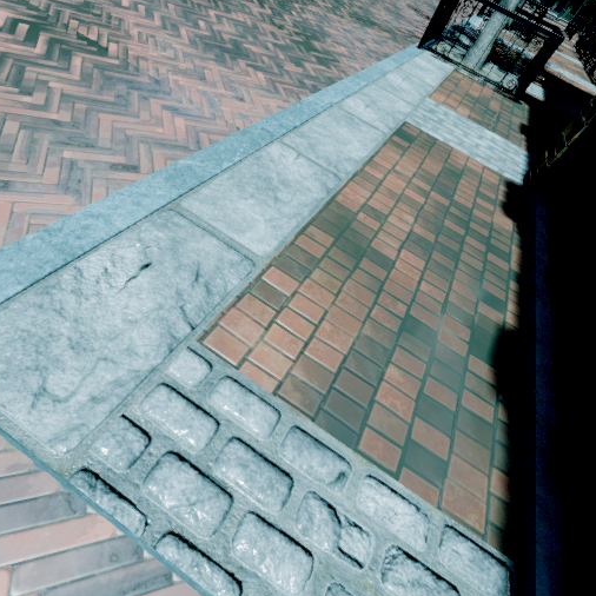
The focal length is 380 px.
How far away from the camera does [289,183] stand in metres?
2.61

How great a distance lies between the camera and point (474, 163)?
13.4ft

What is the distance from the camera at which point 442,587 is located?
53.8 inches

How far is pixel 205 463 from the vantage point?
4.42ft

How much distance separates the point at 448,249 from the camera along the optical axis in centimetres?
281

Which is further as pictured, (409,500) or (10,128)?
(10,128)

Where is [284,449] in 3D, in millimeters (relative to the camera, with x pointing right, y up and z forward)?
(-53, -573, 1469)

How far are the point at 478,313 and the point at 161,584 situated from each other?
2.15m

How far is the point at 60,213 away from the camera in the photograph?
198 centimetres

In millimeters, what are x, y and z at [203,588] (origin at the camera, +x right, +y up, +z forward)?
(-280, -851, 1150)

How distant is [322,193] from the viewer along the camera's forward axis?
267cm

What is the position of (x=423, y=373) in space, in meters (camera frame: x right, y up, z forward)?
(0.64, -0.38, 1.97)

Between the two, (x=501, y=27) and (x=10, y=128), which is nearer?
(x=10, y=128)

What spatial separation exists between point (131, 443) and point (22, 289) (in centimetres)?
78

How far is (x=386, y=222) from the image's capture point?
2.75m

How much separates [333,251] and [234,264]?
0.68 m

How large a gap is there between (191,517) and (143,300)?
876 millimetres

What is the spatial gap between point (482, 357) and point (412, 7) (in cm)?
1272

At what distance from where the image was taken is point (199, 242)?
6.51 feet

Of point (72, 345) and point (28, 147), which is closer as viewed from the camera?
point (72, 345)

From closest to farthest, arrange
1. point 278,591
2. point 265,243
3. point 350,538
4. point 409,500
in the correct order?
point 278,591
point 350,538
point 409,500
point 265,243

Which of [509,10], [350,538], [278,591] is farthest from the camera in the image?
[509,10]

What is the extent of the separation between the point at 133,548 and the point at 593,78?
58.9 feet
